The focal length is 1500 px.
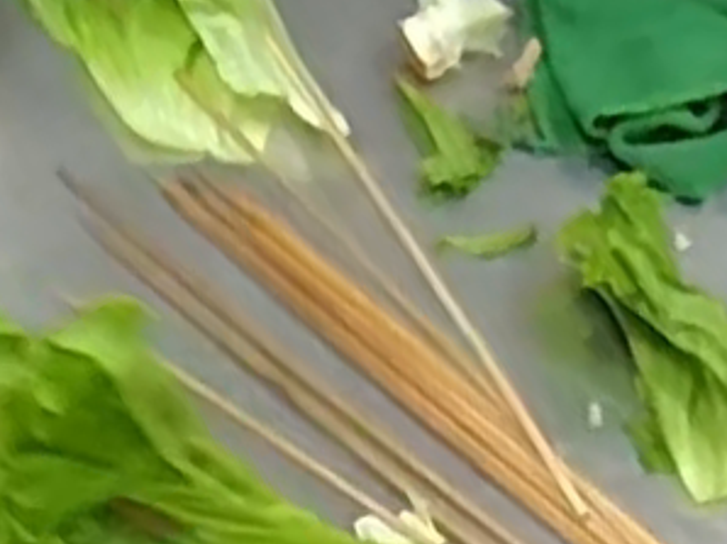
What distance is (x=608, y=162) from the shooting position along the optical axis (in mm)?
563

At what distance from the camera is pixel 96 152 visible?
544 mm

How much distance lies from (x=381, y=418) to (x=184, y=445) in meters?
0.215

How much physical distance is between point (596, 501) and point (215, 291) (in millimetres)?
144

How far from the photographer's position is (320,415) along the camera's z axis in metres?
0.487

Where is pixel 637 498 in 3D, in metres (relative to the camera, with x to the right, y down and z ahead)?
(0.083, 0.069, 0.469)

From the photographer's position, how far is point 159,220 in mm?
529

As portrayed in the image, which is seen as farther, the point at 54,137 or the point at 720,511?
the point at 54,137

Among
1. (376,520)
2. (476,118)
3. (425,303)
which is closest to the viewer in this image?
(376,520)

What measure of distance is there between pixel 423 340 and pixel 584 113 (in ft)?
0.380

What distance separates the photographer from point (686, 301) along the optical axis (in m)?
0.480

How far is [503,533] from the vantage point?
0.461 meters

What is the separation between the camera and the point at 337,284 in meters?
0.512

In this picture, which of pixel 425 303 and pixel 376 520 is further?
pixel 425 303

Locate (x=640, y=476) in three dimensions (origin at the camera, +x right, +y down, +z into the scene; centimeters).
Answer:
(8.5, 6.3, 47.4)

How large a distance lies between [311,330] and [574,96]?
0.137 metres

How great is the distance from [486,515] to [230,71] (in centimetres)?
18.9

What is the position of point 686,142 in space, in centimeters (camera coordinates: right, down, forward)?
(11.7, -4.7, 55.7)

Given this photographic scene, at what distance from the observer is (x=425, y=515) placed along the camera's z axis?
457 mm

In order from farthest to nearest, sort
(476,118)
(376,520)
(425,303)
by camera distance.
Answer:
(476,118) > (425,303) > (376,520)

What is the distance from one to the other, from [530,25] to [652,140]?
0.069 meters

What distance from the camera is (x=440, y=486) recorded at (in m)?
0.470
